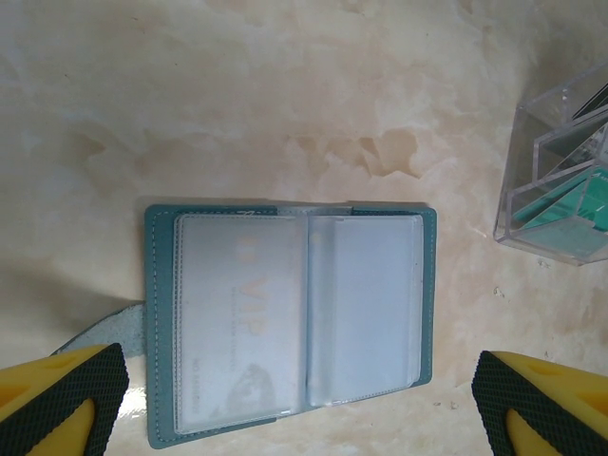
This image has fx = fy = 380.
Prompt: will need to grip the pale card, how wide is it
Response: around 5.9 centimeters

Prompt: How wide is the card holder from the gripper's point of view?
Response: around 10.2 centimeters

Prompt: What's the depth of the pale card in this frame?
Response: around 16.4 centimeters

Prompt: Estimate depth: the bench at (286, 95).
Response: around 17.8 centimeters

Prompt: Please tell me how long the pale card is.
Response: around 9.3 centimeters

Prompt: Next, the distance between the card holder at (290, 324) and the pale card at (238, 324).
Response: around 2.5 centimeters

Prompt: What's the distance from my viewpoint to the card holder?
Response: around 17.6 centimeters

